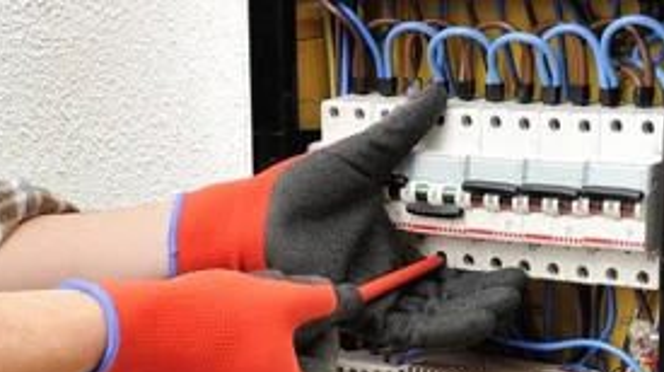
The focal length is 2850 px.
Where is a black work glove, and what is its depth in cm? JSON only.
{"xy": [348, 235], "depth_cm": 156.0}
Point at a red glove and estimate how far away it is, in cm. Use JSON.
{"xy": [220, 351], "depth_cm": 146.9}
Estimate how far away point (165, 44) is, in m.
1.682
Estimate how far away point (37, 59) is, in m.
1.757
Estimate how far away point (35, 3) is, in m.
1.743
